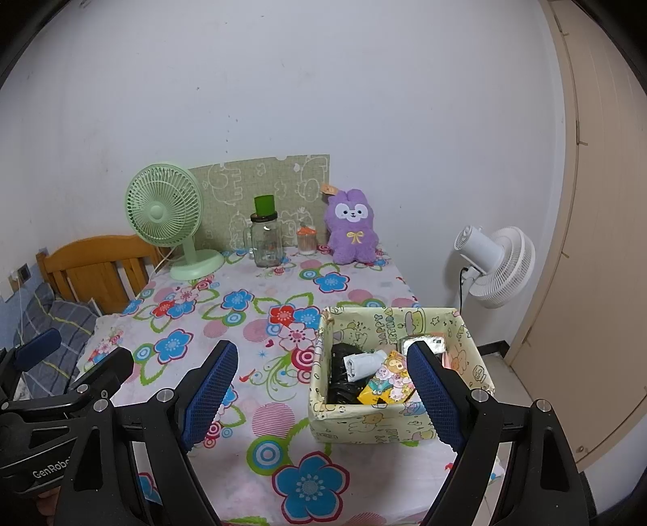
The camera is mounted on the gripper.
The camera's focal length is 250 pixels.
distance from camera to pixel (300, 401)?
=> Approximately 31.0 centimetres
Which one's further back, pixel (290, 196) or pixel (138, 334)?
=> Pixel (290, 196)
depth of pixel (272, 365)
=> Approximately 37.0 centimetres
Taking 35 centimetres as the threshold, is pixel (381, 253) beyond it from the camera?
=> Yes
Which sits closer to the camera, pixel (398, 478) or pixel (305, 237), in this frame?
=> Pixel (398, 478)
